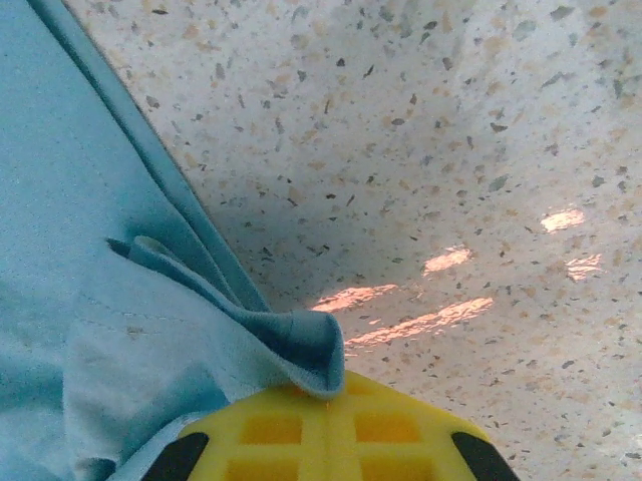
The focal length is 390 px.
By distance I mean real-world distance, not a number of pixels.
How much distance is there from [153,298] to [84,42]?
0.065 m

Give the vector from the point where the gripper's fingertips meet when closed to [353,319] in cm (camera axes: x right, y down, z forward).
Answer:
(0.8, -1.3, 2.0)

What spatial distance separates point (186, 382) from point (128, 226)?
0.167 ft

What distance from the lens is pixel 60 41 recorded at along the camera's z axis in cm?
8.9

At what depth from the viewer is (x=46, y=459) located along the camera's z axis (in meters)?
0.158

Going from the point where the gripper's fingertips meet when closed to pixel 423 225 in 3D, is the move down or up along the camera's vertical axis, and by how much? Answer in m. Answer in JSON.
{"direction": "up", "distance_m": 0.039}

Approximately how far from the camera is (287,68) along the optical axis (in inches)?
3.33

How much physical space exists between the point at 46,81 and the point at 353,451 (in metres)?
0.105

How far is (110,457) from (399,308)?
121 mm

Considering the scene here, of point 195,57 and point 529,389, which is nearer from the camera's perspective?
point 195,57

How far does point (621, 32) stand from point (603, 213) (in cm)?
3.7

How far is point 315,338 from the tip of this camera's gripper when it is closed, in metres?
0.013

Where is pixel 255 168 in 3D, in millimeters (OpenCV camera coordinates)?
(-16, -19, 96)

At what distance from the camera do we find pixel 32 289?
0.408 ft

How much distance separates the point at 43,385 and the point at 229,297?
92mm

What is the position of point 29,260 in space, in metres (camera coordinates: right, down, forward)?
(-0.090, 0.005, 0.119)

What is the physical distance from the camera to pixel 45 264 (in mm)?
119

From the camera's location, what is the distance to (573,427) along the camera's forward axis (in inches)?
4.68

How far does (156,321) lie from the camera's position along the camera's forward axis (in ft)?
0.371

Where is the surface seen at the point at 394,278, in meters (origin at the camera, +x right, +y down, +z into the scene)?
(0.019, 0.009, 0.105)

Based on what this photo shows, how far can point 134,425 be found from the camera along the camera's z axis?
5.31 inches

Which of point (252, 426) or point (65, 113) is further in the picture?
point (65, 113)

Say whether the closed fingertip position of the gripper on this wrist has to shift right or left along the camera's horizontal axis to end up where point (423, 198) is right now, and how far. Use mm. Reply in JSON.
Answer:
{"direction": "right", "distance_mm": 23}

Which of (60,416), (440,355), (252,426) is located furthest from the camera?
(60,416)

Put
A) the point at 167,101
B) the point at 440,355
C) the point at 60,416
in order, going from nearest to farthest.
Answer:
the point at 167,101
the point at 440,355
the point at 60,416

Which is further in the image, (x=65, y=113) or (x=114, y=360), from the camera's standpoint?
(x=114, y=360)

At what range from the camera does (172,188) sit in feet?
0.334
